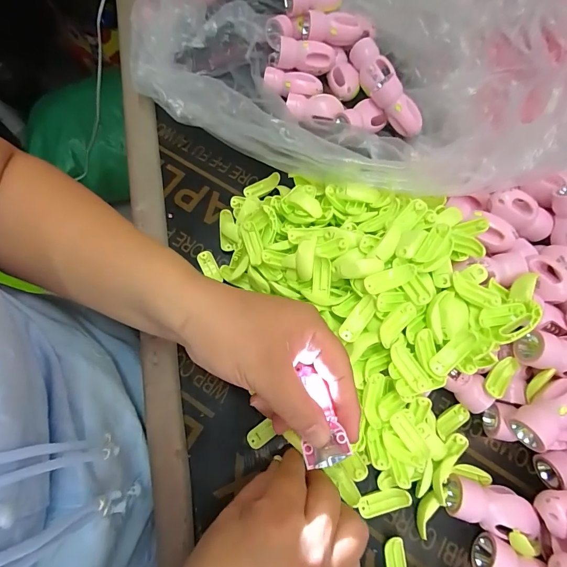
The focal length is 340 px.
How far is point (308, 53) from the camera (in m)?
0.372
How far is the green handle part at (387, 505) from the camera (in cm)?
27.9
